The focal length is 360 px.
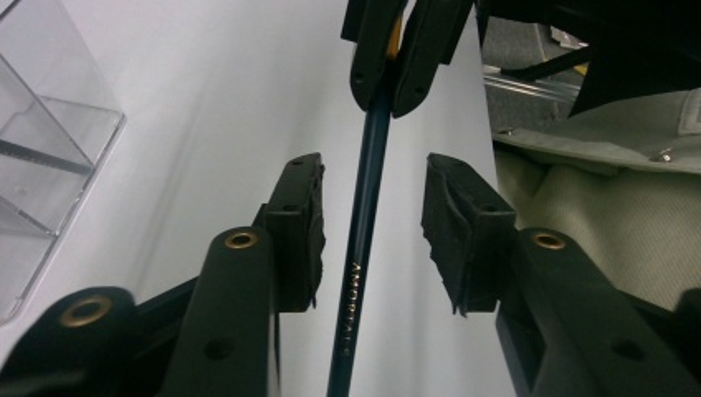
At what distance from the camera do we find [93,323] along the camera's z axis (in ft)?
0.181

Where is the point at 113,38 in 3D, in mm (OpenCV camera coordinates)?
(-164, -110, 246)

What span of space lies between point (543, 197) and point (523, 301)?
0.248 meters

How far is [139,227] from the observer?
18.6 cm

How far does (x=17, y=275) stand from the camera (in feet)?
0.513

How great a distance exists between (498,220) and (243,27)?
26.2cm

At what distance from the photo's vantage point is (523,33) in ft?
4.548

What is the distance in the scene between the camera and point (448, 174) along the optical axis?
0.096 m

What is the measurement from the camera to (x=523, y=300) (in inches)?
2.83

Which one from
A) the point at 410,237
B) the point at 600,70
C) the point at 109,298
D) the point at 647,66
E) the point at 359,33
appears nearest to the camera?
the point at 109,298

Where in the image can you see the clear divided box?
(52, 149)

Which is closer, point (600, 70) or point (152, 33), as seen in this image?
point (152, 33)

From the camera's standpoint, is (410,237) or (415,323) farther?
(410,237)

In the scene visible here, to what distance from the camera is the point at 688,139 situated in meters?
0.231

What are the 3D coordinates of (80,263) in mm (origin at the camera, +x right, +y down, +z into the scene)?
(-132, 32, 173)

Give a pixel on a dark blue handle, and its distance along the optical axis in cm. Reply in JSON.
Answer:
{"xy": [356, 273], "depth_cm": 9.3}

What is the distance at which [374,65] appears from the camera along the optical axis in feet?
0.342

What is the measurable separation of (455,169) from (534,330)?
45 mm

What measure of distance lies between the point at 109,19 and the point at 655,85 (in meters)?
0.442
